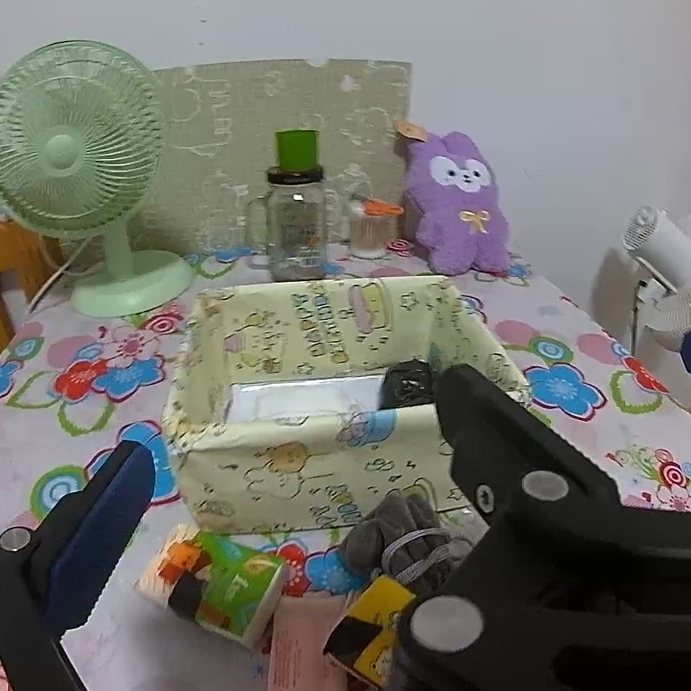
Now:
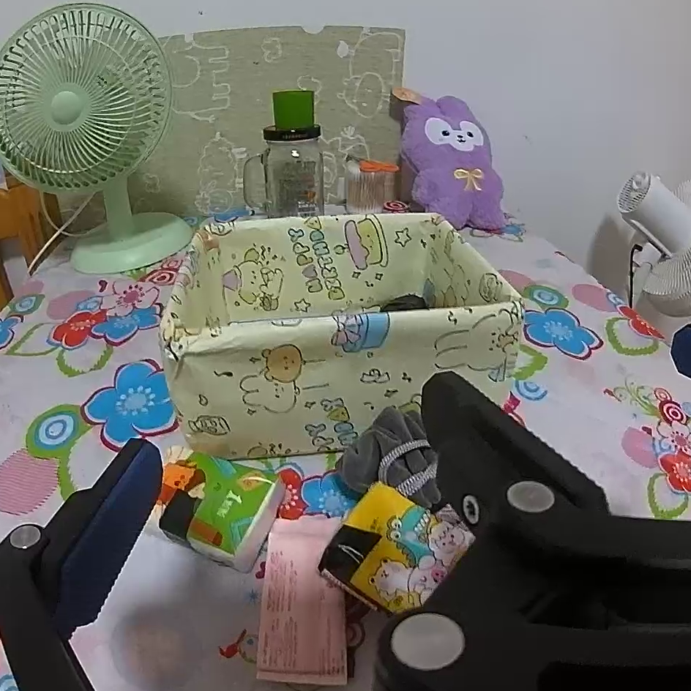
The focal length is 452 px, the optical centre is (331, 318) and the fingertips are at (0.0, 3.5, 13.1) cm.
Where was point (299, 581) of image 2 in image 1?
[303, 660]
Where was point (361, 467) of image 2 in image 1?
[365, 555]
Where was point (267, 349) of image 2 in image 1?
[273, 446]
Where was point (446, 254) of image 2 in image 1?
[453, 322]
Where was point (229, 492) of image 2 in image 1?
[236, 576]
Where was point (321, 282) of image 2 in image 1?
[325, 346]
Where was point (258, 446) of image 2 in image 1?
[263, 525]
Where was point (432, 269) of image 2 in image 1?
[438, 334]
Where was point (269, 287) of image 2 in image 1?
[271, 351]
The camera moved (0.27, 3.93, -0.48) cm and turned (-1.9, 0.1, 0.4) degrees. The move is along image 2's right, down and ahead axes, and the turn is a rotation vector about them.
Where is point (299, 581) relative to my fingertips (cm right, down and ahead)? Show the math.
Match in image 1: (303, 660)
Lens distortion: too large to triangulate
Depth by eye ~ 18.7 cm
Right of the camera ~ -1.5 cm
Down from the camera ~ 12.4 cm
Offset = (right, down, depth) - fingertips = (-1.5, 12.4, 18.7) - (0.0, 3.5, 13.1) = (-1.5, 8.9, 5.6) cm
Would the fingertips close on that exact spot? no
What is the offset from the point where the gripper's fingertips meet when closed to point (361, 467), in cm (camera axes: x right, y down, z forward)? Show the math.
Match in image 1: (365, 555)
Lens distortion: too large to triangulate
Depth by eye ~ 21.8 cm
Right of the camera ~ 1.5 cm
Down from the camera ~ 7.5 cm
Offset = (right, down, depth) - fingertips = (1.5, 7.5, 21.8) - (0.0, 3.5, 13.1) = (1.5, 4.0, 8.7) cm
Would the fingertips close on that exact spot? no
